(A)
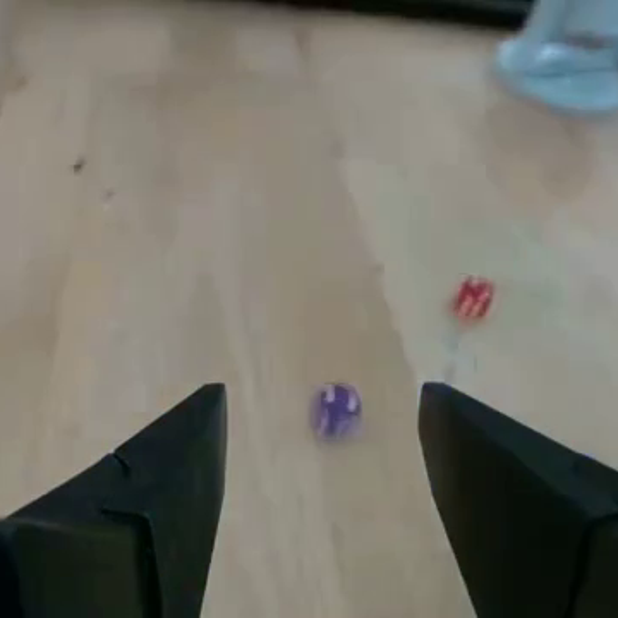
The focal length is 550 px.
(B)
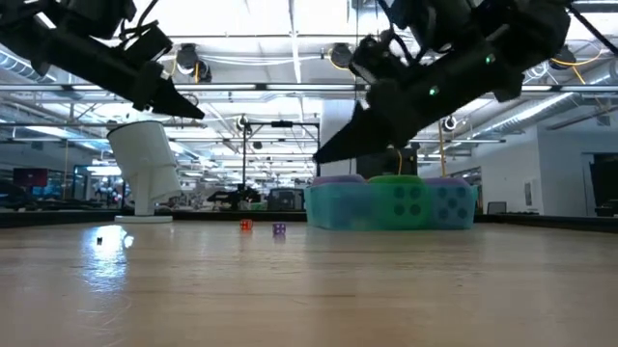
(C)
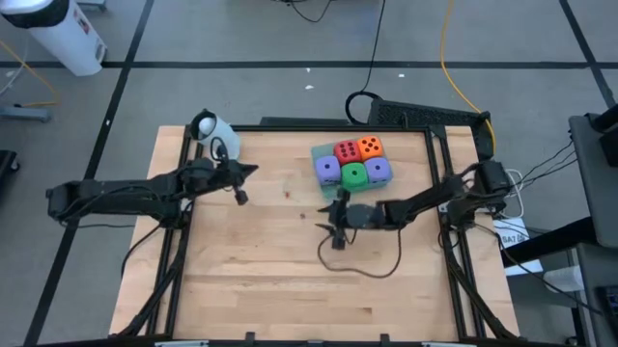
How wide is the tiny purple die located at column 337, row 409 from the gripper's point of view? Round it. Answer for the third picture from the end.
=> 2 centimetres
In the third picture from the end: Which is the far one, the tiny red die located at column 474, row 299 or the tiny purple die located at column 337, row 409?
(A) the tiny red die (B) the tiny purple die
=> (A)
